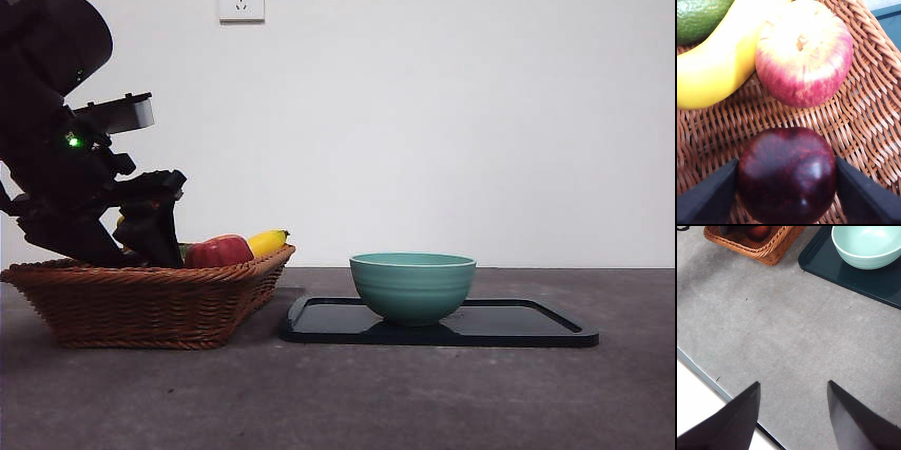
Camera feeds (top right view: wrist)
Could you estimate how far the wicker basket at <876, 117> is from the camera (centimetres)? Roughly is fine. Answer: Around 16 centimetres.
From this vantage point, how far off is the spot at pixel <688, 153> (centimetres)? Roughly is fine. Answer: Its depth is about 16 centimetres.
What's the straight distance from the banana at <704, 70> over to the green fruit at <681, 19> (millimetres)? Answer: About 63 millimetres apart.
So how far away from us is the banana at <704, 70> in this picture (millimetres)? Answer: It's 132 millimetres away.
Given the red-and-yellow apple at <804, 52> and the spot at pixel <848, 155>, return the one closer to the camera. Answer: That would be the red-and-yellow apple at <804, 52>.
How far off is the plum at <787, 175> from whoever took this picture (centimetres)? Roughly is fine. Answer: The depth is 10 centimetres.
